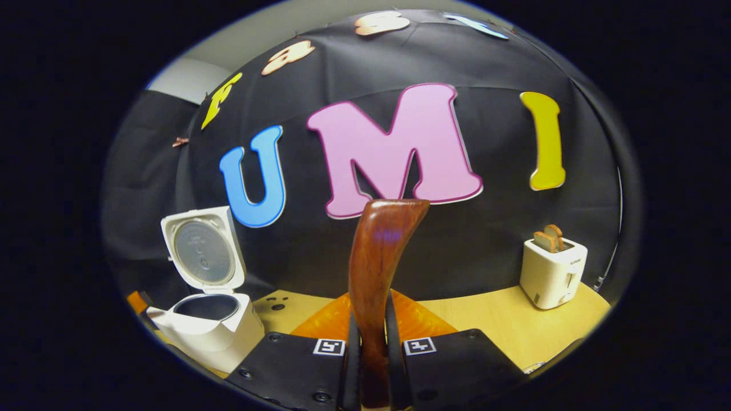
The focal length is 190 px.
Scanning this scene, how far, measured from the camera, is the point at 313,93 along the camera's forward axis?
38.3 cm

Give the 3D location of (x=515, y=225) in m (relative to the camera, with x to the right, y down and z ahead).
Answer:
(0.380, 0.043, 0.356)

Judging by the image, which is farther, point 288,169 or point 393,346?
point 288,169

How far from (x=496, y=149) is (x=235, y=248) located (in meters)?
0.65

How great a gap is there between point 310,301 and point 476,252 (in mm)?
592

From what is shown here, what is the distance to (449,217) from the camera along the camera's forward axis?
0.39 meters

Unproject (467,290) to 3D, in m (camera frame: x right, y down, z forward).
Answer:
(0.300, 0.272, 0.441)

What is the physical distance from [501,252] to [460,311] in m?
0.22

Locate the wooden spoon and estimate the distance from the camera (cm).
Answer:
[374, 286], 7.0 cm

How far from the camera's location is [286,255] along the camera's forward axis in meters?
0.52

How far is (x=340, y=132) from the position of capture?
385mm

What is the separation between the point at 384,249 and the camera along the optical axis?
0.07m

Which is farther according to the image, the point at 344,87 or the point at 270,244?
the point at 270,244

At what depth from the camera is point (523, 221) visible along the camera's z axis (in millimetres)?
346

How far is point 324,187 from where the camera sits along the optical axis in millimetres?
427

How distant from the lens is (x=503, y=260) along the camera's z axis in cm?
38.9

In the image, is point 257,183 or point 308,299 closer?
point 257,183

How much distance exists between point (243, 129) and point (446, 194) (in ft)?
2.11
